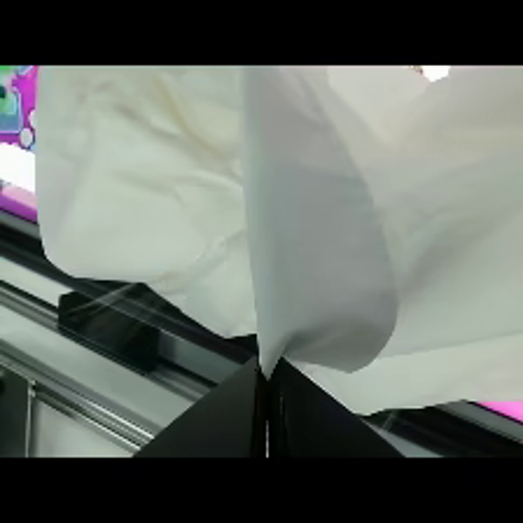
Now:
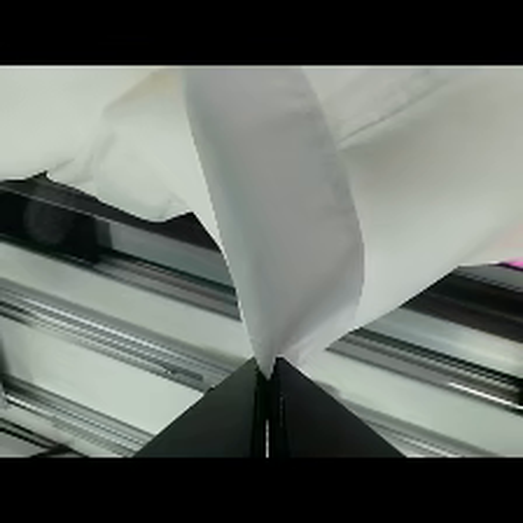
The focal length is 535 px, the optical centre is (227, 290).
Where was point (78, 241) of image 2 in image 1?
[140, 349]
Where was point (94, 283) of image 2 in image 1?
[144, 389]
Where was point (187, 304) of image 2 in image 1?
hidden
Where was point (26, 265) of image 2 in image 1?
[88, 363]
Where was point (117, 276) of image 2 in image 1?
[167, 385]
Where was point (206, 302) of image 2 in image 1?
hidden
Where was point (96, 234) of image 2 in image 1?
[158, 346]
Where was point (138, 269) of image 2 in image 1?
[188, 382]
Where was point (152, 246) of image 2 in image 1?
[206, 363]
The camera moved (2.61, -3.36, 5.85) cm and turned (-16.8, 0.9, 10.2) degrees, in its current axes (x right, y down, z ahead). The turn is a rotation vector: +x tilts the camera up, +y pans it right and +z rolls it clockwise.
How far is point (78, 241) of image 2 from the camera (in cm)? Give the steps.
Same point in image 1: (140, 349)
Lens distortion: small
Without the rotation = (140, 349) rotated by (16.8, -0.9, -10.2) degrees = (129, 207)
Parallax in x = 129 − 78 = 51 px
Pixels from centre = 129 − 227 = -98 px
Depth = (focal length × move right − pixels from centre × move ahead) ÷ parallax = (535 × 2.61 − (-98) × 5.85) ÷ 51 = (1396.35 − (-573.3)) ÷ 51 = 1969.65 ÷ 51 = 38.6 cm
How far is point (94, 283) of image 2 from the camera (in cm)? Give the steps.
Same point in image 1: (144, 389)
Lens distortion: small
Without the rotation = (144, 389) rotated by (16.8, -0.9, -10.2) degrees = (141, 245)
Parallax in x = 141 − 94 = 47 px
Pixels from centre = 141 − 227 = -86 px
Depth = (focal length × move right − pixels from centre × move ahead) ÷ parallax = (535 × 2.61 − (-86) × 5.85) ÷ 47 = (1396.35 − (-503.1)) ÷ 47 = 1899.45 ÷ 47 = 40.4 cm
